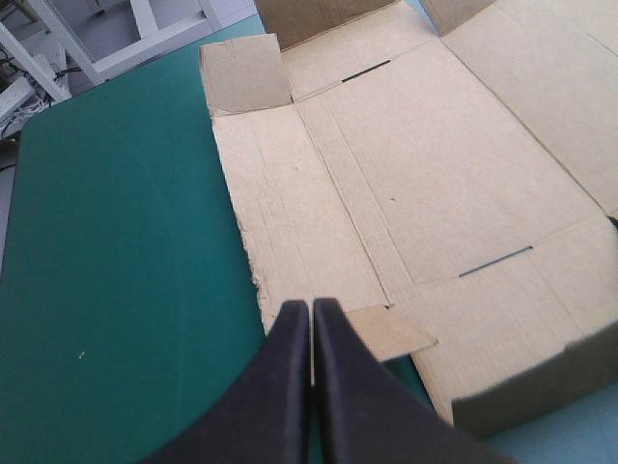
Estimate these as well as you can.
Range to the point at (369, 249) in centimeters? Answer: approximately 39.5cm
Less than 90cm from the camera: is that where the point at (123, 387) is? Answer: yes
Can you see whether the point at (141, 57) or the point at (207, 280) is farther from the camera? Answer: the point at (141, 57)
